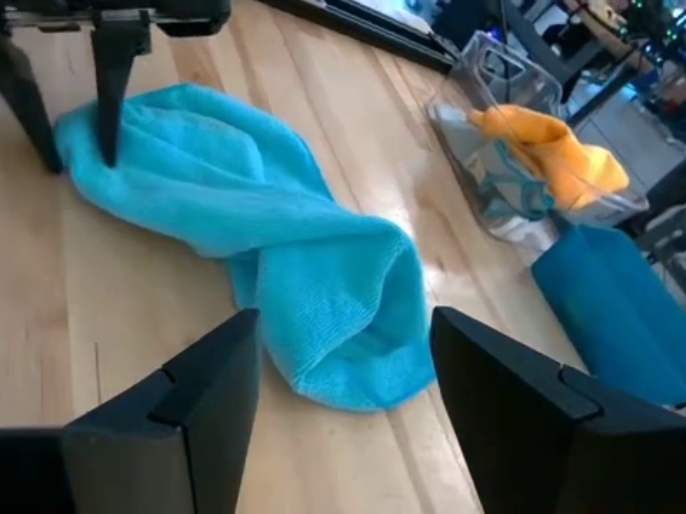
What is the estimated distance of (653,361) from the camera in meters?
0.42

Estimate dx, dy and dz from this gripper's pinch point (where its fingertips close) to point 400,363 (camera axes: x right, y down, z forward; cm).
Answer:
(3.4, 5.1, 19.6)

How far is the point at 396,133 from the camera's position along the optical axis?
0.53 metres

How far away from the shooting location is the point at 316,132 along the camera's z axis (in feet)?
1.45

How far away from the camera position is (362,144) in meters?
0.48

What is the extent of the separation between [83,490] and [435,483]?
289 millimetres

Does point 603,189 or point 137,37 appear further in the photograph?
point 603,189

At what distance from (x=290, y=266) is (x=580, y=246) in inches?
13.25

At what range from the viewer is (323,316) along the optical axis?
26.0cm

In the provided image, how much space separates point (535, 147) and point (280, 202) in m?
0.33

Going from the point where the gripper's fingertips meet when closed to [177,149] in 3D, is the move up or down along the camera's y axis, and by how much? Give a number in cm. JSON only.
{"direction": "up", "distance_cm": 8.6}

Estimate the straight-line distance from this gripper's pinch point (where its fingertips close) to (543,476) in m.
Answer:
0.05

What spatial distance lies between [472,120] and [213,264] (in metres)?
0.40

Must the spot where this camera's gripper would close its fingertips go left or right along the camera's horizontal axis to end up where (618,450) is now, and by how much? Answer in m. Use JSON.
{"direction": "right", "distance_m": 0.027}

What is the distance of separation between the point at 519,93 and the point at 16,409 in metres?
0.67

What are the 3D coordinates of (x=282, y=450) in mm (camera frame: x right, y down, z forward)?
(-32, 102, 244)

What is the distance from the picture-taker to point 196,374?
7.1 cm

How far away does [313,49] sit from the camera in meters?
0.54

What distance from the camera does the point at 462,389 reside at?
3.60 inches

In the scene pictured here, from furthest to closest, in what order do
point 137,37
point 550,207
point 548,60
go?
point 548,60
point 550,207
point 137,37

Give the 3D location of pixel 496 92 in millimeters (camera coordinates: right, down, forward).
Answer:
(211, -228, 654)

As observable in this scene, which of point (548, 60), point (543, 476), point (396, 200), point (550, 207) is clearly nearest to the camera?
point (543, 476)

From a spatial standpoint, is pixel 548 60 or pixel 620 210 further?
pixel 548 60

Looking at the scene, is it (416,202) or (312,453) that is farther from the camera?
(416,202)

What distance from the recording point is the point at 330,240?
0.909 feet

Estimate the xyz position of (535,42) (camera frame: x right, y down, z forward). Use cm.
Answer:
(131.8, -148.0, 325.8)

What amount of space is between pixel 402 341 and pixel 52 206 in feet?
0.73
